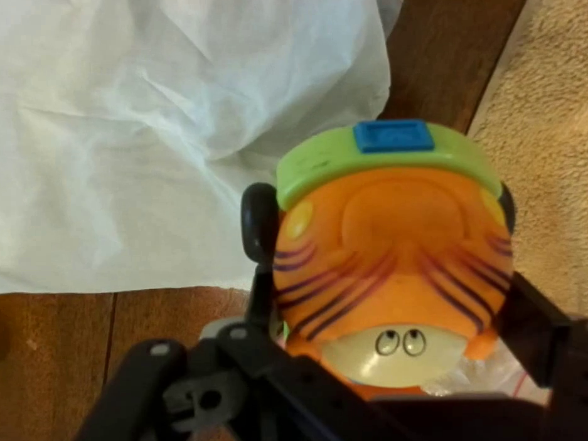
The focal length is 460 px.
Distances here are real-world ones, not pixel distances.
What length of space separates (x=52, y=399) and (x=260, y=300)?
0.706 ft

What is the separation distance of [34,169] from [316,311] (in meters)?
0.145

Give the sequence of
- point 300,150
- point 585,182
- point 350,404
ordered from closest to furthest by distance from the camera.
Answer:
point 350,404 → point 300,150 → point 585,182

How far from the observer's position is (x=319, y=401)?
0.278 ft

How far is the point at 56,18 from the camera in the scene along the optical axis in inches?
6.82

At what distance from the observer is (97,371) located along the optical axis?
27.1cm

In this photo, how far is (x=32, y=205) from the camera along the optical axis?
20.8cm

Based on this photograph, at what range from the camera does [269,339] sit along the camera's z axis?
0.113 metres

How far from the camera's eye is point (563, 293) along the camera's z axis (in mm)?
245

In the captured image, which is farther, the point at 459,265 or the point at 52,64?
the point at 52,64

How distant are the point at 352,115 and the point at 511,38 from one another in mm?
73

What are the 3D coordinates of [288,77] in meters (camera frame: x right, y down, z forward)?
(-0.002, -0.056, 0.181)

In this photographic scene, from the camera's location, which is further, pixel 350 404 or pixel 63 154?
pixel 63 154

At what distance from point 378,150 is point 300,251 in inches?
1.53

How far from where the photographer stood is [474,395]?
95 millimetres

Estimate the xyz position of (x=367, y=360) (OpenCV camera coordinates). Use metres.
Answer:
(0.021, 0.039, 0.129)

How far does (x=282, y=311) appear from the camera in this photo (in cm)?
13.7

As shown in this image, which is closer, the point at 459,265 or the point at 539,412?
the point at 539,412

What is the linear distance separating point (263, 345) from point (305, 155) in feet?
0.215

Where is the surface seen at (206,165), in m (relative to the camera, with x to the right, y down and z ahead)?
(-0.036, -0.023, 0.192)

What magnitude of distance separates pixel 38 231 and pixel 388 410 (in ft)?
0.625

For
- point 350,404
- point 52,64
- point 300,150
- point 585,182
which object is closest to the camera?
point 350,404

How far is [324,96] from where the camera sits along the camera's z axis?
0.187 metres
